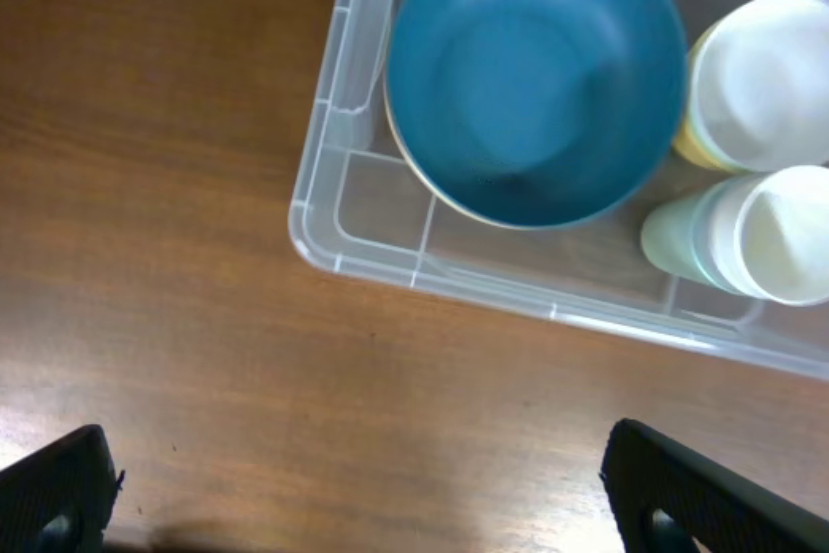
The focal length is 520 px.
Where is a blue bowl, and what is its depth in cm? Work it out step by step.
Pixel: (534, 77)
Opposite edges: (388, 104), (682, 104)
Span in the image = 682 − 388 = 294 px
Real span ≈ 20.1 cm
Distance from the camera = focal length × real span / span in the image = 520 × 20.1 / 294 = 35.6 cm
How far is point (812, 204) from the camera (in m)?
0.289
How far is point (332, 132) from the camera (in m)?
0.292
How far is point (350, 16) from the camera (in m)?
0.280
